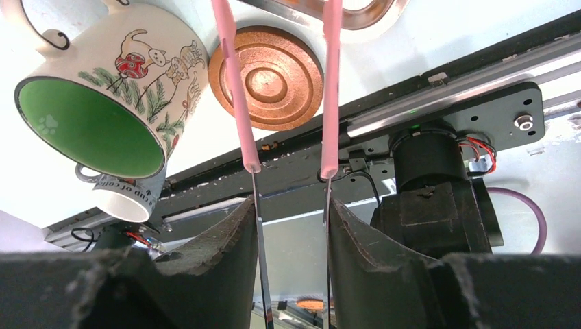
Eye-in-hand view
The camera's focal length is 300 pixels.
For the orange round located at (281,72), what's the left/right correction for the gripper (mm)? left: 10 millimeters
how far is the orange round located at (281,72) in front of gripper along the direction its pointing
Use mm. about 152 millimeters
